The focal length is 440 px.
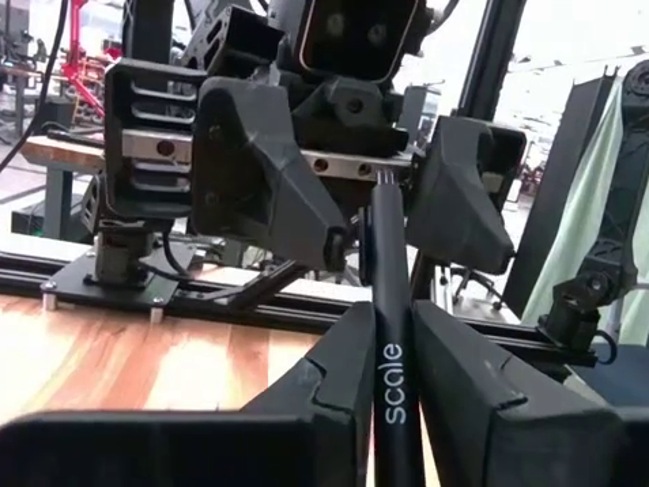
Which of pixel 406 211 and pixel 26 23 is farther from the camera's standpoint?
pixel 26 23

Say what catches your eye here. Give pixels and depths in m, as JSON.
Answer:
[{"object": "thin black pen", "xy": [388, 366], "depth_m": 0.091}]

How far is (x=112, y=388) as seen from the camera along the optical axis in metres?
0.385

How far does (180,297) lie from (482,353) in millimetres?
492

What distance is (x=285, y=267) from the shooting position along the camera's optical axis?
0.523m

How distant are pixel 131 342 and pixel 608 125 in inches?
108.32

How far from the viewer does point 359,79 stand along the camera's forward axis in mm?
183

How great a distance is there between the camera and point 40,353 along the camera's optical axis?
41.4 centimetres

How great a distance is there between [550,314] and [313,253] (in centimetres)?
60.7

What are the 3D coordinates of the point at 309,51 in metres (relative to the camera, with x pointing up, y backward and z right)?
(0.079, -0.182, -0.006)

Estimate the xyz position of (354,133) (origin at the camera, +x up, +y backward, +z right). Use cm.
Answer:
(4.3, -17.5, 1.2)

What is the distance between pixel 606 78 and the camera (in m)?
2.424

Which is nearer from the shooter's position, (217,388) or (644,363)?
(217,388)

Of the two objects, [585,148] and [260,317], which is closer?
[260,317]

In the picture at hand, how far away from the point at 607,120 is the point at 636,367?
160.6 cm

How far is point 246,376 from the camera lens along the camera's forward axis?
44.0 centimetres

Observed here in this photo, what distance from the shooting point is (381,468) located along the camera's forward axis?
0.079 metres

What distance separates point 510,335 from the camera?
0.618 metres
